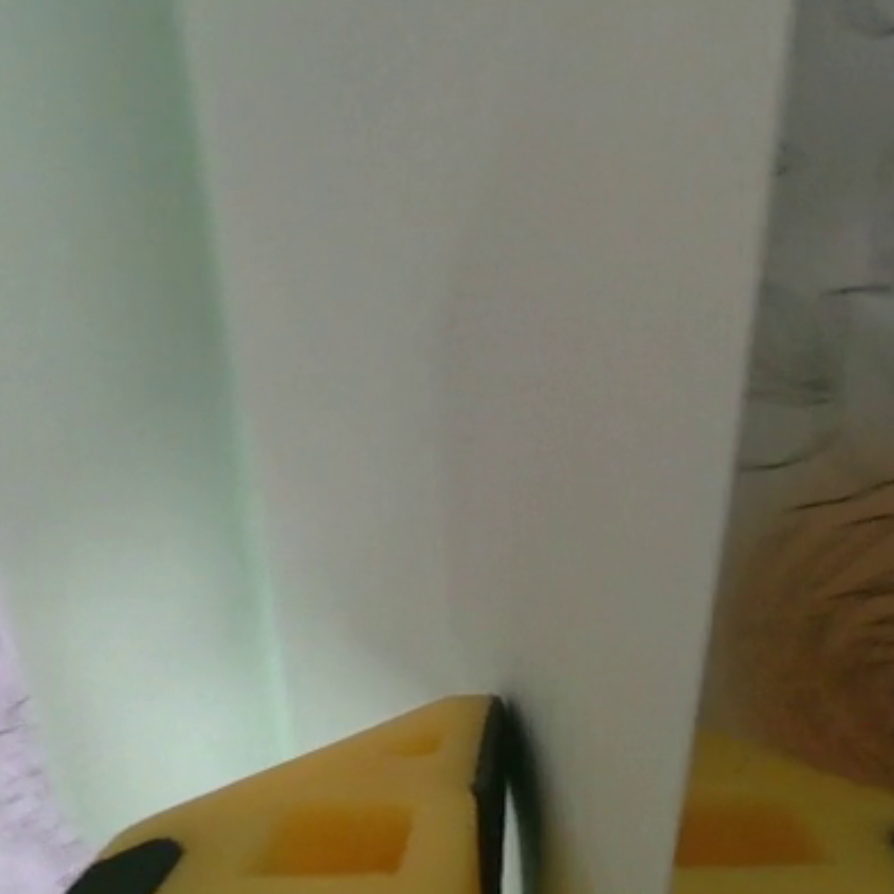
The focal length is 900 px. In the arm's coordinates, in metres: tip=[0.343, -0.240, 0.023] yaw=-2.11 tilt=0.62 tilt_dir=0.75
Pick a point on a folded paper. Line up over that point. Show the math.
Folded paper: at (466, 273)
Spot straight below the gripper: (536, 738)
Error right in the picture ≈ -0.011 m
Error up in the picture ≈ 0.047 m
Picture right, in the arm's axes = (cos(yaw), sin(yaw)) = (cos(-2.11), sin(-2.11)) = (-0.513, -0.858)
Picture up, in the arm's axes = (-sin(yaw), cos(yaw)) = (0.858, -0.513)
Move = error right × picture right + error up × picture up = -0.011 × (-0.513, -0.858) + 0.047 × (0.858, -0.513) = (0.046, -0.015) m
Target = tip + move = (0.343, -0.240) + (0.046, -0.015) = (0.389, -0.255) m
Length of the move = √(0.046² + (-0.015)²) = 0.048 m
Lined up to begin with (within 0.02 m)? 0.048 ≥ 0.02, so no
